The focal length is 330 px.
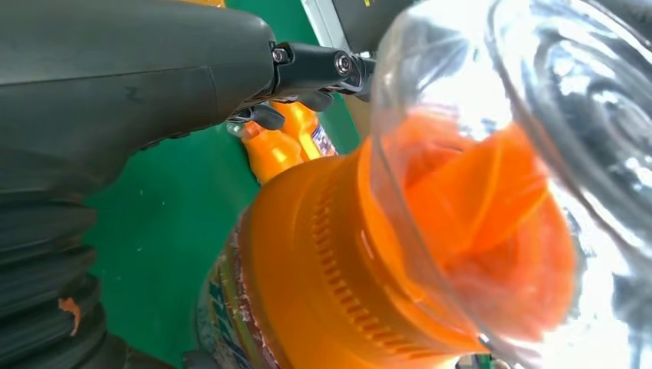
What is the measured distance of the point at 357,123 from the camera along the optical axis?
947 millimetres

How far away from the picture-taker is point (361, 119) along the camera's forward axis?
94.1 centimetres

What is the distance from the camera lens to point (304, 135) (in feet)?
1.686

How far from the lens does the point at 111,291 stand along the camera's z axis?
24.5cm

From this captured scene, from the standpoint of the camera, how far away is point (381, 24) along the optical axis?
3.229 feet
